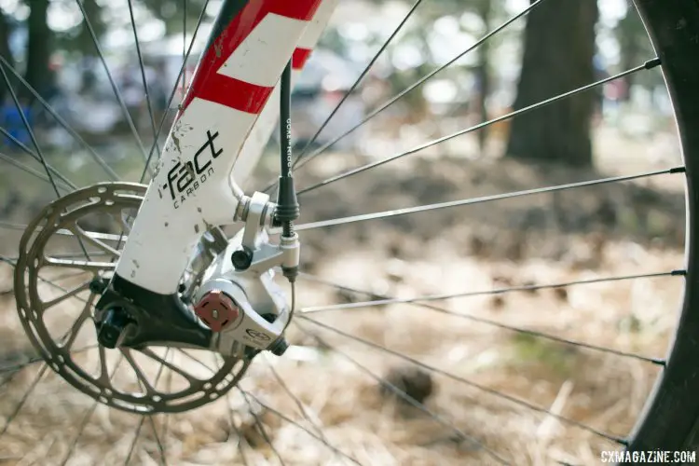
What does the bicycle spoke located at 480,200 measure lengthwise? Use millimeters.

About 286 millimeters.

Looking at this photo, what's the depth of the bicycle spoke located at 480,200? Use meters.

Roughly 0.730 meters from the viewpoint.

